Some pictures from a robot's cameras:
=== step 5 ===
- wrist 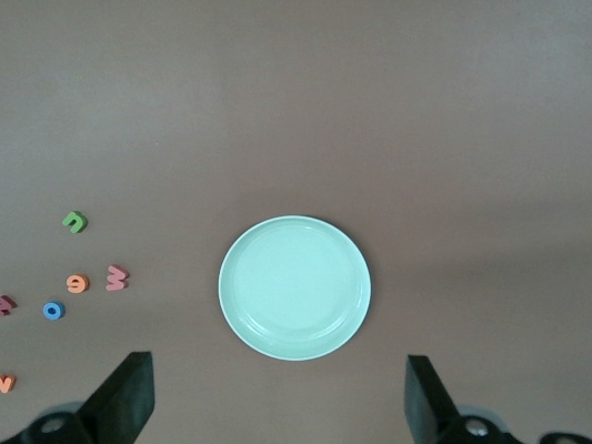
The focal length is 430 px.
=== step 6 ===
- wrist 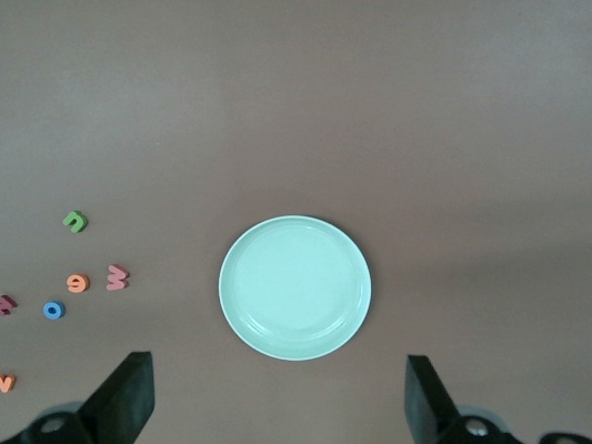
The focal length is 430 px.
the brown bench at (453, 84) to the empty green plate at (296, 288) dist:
330 millimetres
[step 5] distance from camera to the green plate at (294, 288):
580 millimetres
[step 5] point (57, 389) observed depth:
636 millimetres
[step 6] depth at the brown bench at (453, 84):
521 millimetres
